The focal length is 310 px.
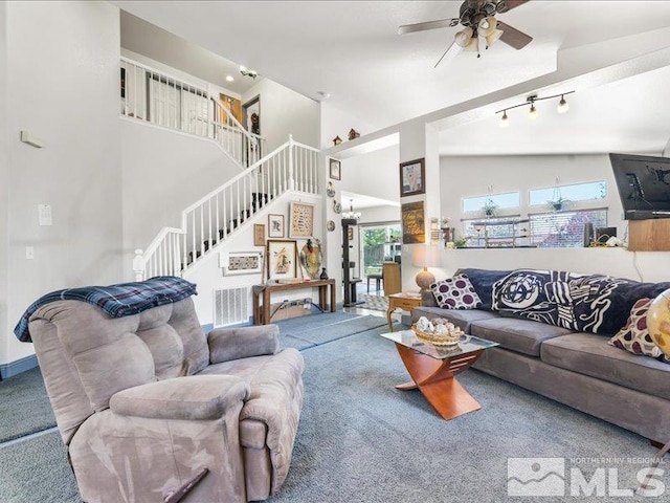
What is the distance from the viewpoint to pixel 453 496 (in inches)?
56.9

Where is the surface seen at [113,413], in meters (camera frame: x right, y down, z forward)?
(-0.94, 0.69, 1.31)

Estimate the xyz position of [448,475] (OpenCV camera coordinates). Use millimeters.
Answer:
(579, 1140, 1576)

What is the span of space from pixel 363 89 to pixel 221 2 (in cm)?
251

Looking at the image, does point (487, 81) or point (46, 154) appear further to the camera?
point (487, 81)

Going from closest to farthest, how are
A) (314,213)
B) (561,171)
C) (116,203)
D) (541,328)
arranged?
1. (541,328)
2. (116,203)
3. (314,213)
4. (561,171)

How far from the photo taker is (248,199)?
5.48m

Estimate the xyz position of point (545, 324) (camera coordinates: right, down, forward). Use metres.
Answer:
(1.89, 0.65, 2.77)

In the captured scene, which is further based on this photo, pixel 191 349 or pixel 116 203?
pixel 116 203

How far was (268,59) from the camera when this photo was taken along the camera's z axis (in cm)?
439

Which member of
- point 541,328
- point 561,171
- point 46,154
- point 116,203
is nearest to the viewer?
point 541,328

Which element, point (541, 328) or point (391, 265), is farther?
point (391, 265)

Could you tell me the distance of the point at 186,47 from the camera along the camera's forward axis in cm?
621

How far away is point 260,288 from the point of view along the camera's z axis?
468 cm

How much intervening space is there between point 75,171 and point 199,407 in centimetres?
382

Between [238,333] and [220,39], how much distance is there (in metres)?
3.80

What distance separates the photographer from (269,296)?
4.68 m

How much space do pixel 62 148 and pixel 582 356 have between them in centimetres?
526

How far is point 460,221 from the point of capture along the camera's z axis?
340 inches

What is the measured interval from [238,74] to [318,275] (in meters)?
5.19

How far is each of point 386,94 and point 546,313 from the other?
13.7 ft

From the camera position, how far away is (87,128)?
3.80 m

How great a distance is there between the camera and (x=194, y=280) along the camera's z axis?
4.18 metres
